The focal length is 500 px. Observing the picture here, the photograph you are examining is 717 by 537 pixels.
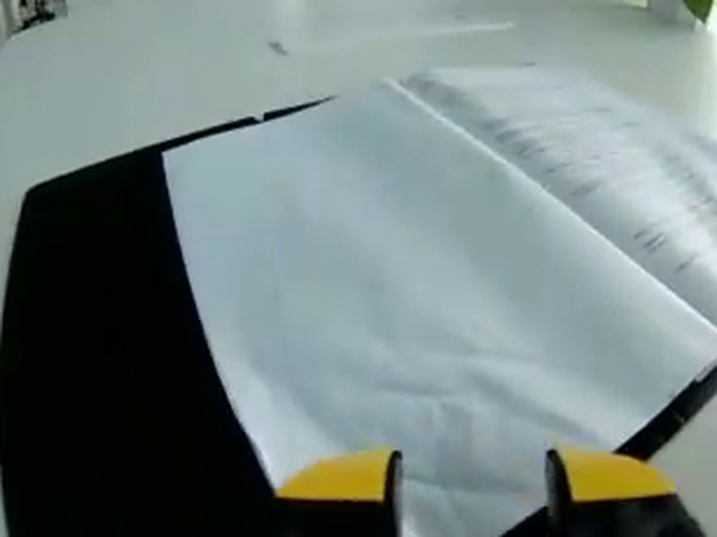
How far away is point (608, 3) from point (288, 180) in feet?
2.633

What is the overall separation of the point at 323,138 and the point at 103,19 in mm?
642

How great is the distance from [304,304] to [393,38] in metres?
0.382

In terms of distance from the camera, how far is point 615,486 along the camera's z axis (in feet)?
0.276

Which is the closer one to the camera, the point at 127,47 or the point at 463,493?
the point at 463,493

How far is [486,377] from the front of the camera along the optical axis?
0.174 m

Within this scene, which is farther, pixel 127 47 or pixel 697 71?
pixel 127 47

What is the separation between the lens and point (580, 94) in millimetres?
352

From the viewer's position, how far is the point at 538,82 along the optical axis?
14.48 inches

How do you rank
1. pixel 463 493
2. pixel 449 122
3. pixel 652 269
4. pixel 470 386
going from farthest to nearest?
pixel 449 122, pixel 652 269, pixel 470 386, pixel 463 493

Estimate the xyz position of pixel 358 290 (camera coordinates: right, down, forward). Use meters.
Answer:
(0.000, 0.009, 0.212)

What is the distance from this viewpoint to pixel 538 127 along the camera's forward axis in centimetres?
29.9

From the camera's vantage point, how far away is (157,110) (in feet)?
1.211

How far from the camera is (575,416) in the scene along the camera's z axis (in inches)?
6.17

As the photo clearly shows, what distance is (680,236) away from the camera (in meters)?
0.214

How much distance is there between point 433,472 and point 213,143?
25.4cm

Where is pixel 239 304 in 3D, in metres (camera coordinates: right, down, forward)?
(-0.053, 0.016, 0.211)

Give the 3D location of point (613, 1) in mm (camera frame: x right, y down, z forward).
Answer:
(467, -518, 749)

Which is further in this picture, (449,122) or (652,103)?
(652,103)

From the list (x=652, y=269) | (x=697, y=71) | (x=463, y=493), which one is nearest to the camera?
(x=463, y=493)

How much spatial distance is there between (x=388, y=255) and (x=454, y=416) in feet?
0.286

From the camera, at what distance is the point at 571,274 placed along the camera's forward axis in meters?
0.205

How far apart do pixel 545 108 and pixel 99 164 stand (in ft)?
1.067
